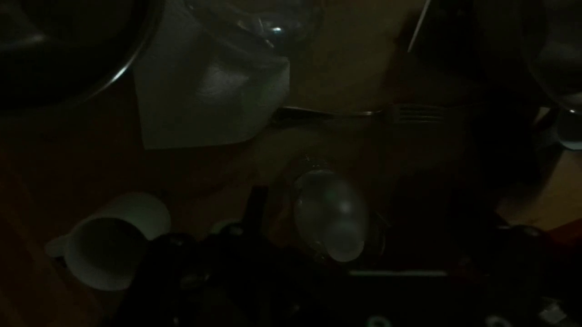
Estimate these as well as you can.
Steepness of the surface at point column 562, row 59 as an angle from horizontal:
27°
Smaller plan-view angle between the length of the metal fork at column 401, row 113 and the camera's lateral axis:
0°
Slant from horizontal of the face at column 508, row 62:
83°
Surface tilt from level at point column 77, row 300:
0°
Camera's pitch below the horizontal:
75°
